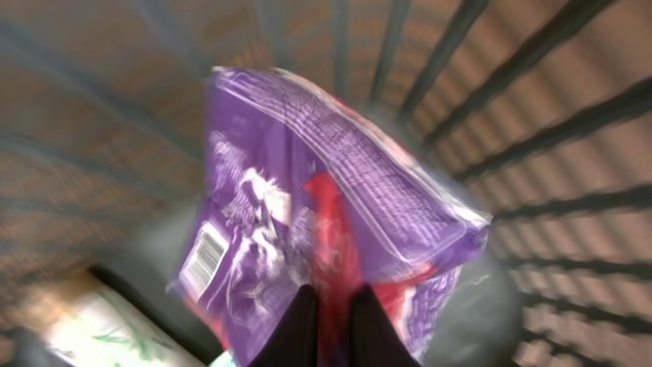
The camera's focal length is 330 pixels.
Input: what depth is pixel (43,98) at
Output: 11.9 centimeters.
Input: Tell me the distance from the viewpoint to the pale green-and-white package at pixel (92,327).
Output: 23.4 centimeters.
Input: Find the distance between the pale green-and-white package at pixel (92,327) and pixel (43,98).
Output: 18.7 centimeters.
